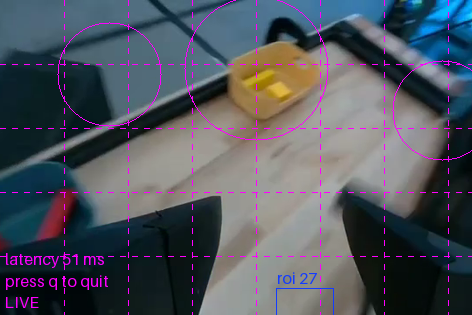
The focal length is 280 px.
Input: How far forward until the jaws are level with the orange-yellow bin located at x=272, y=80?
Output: 42.8 cm
